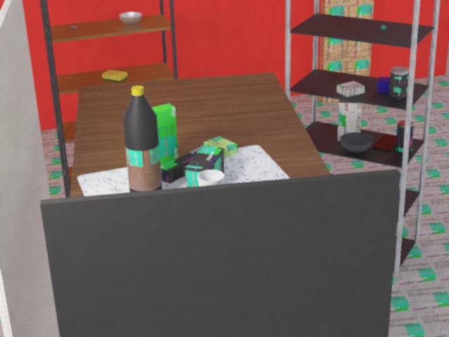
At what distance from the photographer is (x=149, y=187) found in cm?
213.3

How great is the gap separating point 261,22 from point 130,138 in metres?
3.098

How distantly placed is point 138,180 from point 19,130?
0.561 metres

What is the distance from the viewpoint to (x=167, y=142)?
2.314 metres

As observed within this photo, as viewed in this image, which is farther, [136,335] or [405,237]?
[405,237]

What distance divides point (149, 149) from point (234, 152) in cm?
39.1

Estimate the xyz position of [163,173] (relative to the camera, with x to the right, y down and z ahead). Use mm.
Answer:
(-168, 15, 2258)

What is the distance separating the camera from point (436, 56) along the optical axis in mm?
5493

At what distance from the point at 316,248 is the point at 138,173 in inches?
22.52

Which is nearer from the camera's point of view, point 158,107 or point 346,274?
point 346,274

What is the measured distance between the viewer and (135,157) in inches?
82.49

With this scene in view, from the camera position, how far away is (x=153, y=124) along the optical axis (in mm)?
2072

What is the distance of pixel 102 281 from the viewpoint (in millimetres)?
1727

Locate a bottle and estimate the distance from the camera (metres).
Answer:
(142, 144), 2.077 metres

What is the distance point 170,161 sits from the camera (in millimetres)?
2343

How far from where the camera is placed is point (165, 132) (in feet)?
7.536

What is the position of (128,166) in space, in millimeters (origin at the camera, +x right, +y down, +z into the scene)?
(-252, -5, 2131)

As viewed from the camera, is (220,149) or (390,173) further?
(220,149)
